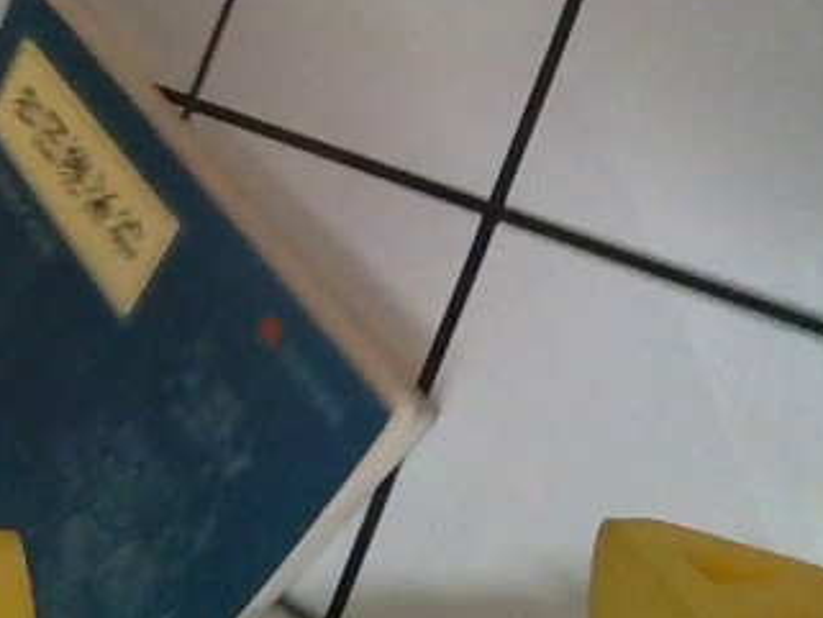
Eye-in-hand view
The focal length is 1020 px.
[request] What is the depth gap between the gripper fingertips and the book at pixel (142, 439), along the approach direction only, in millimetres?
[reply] 131 millimeters.
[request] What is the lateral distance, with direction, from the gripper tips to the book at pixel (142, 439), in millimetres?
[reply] Left by 37 millimeters.
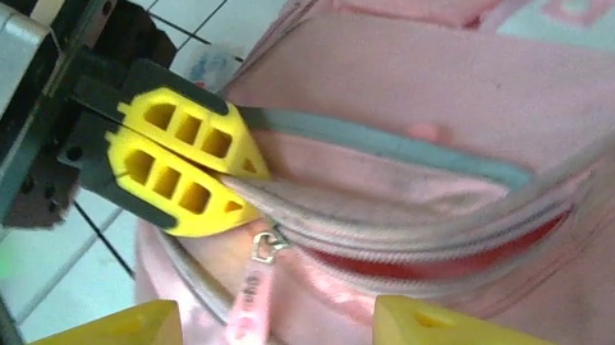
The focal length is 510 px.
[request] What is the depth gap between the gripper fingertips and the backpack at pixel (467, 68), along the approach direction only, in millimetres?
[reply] 149 millimeters.
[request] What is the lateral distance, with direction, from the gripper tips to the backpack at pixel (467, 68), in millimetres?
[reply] Right by 89 millimeters.
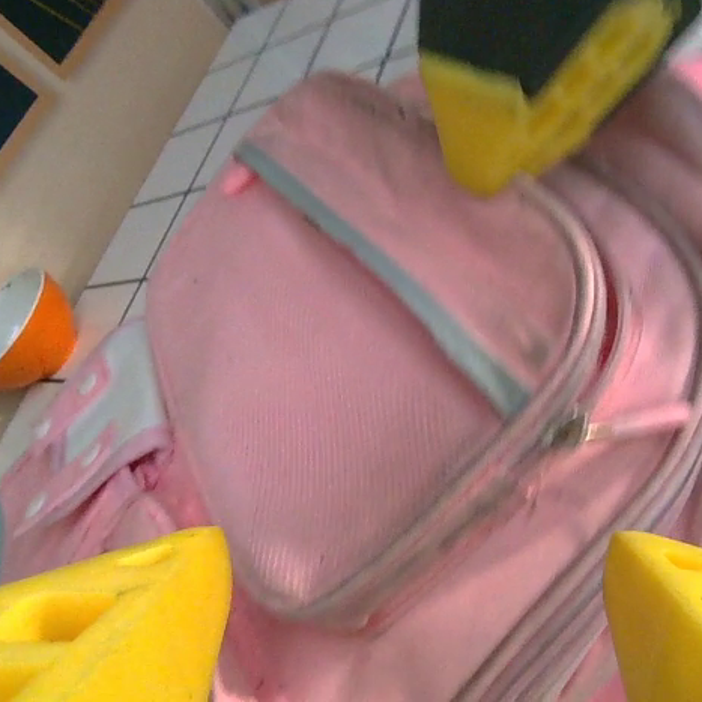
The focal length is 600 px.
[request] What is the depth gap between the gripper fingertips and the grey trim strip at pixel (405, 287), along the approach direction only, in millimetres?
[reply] 95 millimeters.
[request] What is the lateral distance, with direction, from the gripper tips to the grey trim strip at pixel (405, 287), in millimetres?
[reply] Left by 3 millimeters.
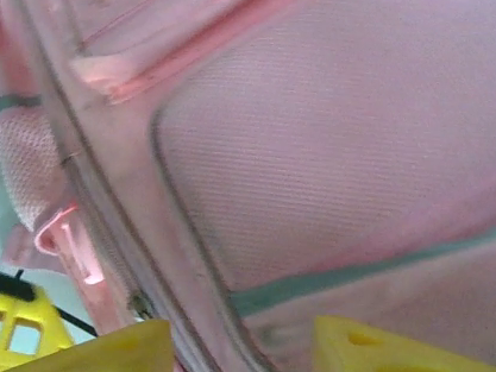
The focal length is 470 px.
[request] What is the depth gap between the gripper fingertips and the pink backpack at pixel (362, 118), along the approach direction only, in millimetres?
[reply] 89 millimeters.
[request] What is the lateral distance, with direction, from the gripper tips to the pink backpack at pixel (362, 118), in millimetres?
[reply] Right by 44 millimeters.
